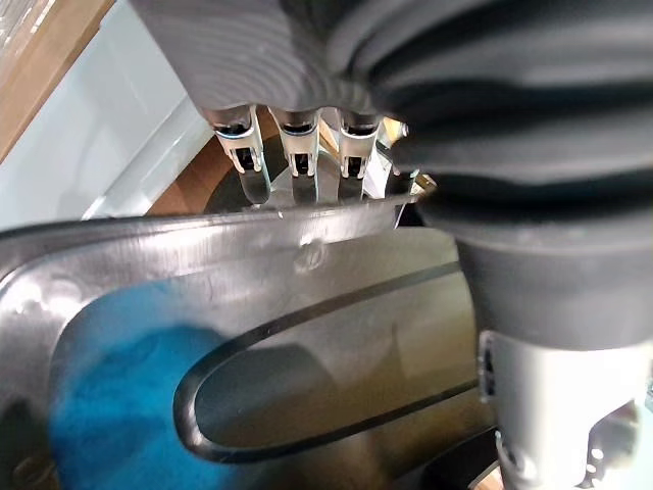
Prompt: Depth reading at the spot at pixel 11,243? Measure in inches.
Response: Around 3.1 inches

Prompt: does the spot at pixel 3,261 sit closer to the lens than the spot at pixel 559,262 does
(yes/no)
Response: No

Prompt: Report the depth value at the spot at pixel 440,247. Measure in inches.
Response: Around 6.0 inches

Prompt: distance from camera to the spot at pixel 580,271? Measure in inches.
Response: Around 1.9 inches

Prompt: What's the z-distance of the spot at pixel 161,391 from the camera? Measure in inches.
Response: Around 4.5 inches

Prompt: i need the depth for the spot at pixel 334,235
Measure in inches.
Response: Around 4.3 inches

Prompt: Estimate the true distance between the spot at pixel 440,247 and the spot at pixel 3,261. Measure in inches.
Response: Around 6.2 inches

